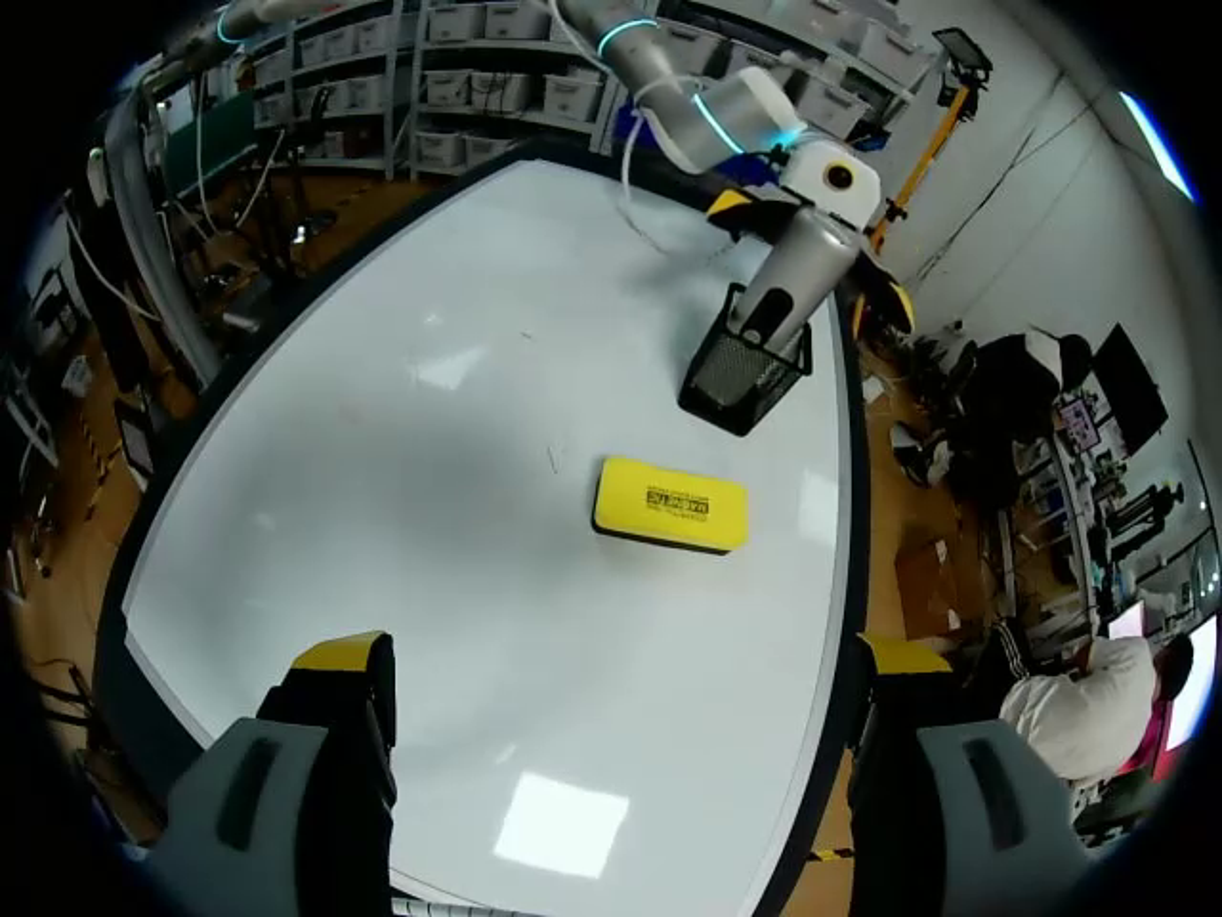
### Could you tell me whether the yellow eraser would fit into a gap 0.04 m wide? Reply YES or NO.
NO

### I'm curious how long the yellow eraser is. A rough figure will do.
0.11 m

